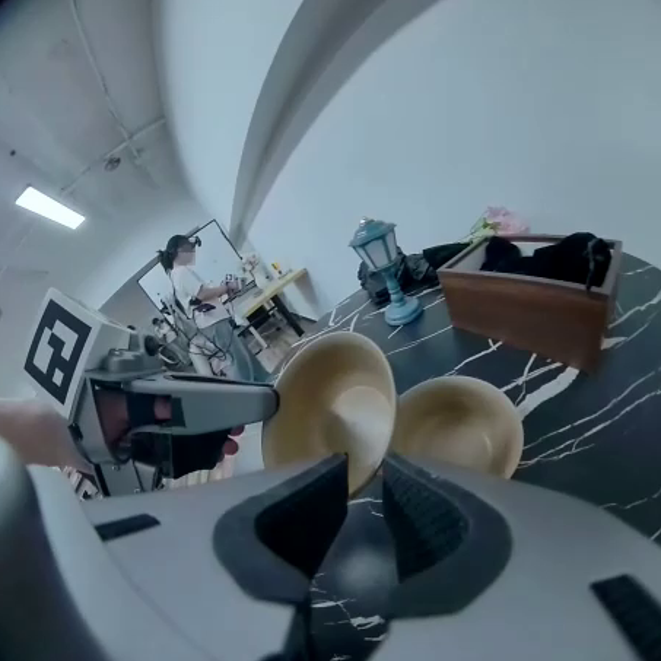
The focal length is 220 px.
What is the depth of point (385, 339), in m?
0.389
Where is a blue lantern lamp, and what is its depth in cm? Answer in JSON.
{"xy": [372, 242], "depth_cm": 31.6}
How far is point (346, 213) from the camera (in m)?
0.874
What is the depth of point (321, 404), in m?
0.169
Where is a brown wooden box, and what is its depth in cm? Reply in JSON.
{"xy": [558, 320], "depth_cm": 17.1}
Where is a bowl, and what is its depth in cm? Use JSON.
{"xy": [460, 420], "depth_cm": 19.2}
